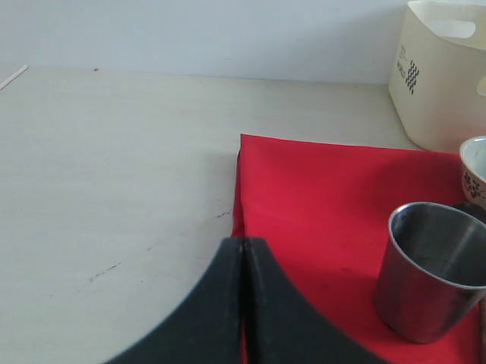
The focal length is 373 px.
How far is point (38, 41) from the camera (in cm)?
62.3
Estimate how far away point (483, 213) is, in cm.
35.5
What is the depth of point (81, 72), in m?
0.640
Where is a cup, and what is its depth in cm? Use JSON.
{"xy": [429, 274], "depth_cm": 23.1}
